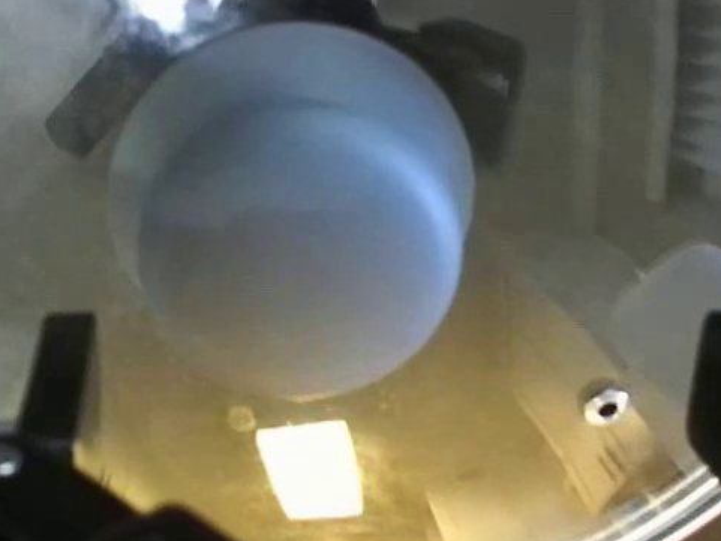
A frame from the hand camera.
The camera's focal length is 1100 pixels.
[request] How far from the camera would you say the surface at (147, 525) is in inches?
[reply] That's 3.8 inches.
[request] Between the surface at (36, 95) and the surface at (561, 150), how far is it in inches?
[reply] Looks like 4.2 inches.
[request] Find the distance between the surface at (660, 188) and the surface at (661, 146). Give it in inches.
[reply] Best guess: 0.4 inches.
